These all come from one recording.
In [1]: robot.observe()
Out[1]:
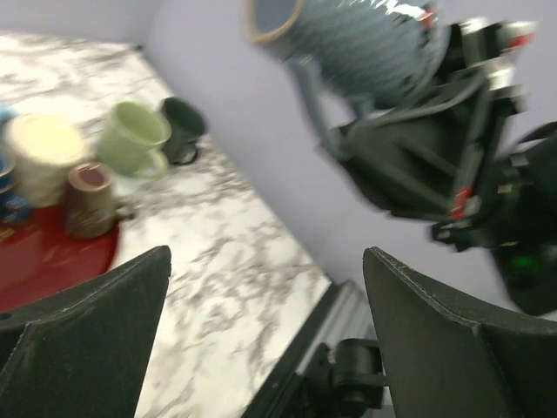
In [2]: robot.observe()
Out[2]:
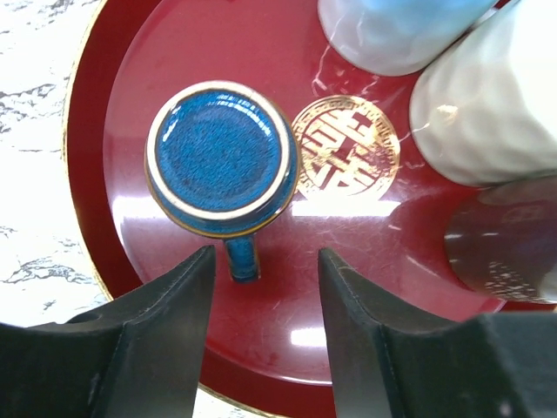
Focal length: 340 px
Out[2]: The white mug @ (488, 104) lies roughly 11.8 cm from the fingertips.
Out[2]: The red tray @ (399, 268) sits 10.0 cm from the gripper's fingertips.
